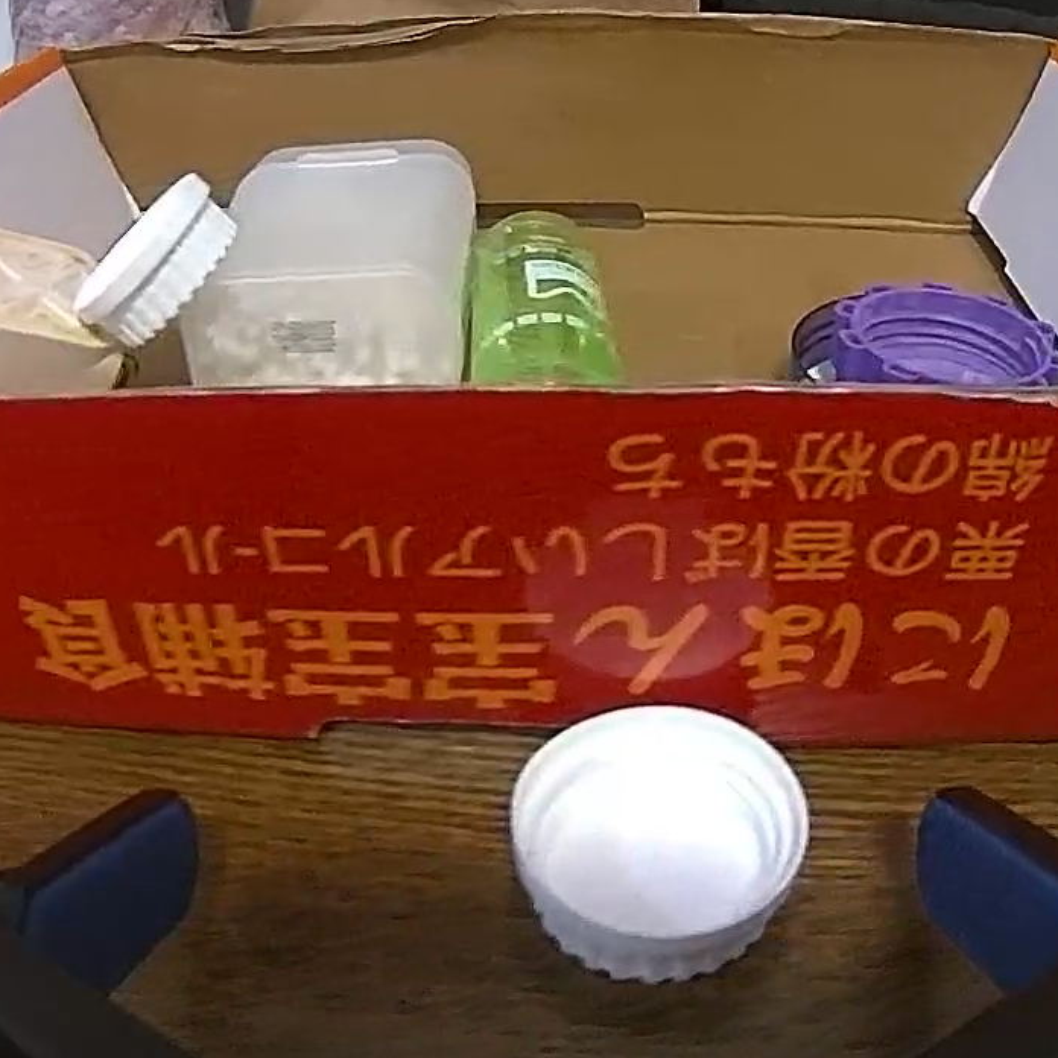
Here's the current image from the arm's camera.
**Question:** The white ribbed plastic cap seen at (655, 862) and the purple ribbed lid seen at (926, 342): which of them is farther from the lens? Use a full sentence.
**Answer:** Given the white ribbed plastic cap seen at (655, 862) and the purple ribbed lid seen at (926, 342), the farther one from the lens is the purple ribbed lid.

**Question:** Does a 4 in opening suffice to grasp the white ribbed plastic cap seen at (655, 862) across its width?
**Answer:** yep

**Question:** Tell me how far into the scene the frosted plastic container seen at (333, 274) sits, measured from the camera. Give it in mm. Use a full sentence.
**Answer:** The camera is separated from the frosted plastic container seen at (333, 274) by 247 mm.

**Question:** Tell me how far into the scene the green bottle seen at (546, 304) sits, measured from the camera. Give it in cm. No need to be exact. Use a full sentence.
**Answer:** The camera is separated from the green bottle seen at (546, 304) by 24 cm.

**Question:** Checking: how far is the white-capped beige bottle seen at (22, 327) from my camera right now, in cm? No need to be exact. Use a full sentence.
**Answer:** In camera coordinates, the white-capped beige bottle seen at (22, 327) has a depth of 23 cm.

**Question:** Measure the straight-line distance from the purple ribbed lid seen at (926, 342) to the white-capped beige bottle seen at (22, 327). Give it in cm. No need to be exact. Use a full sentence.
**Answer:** Between the purple ribbed lid seen at (926, 342) and the white-capped beige bottle seen at (22, 327), the distance is 21 cm.

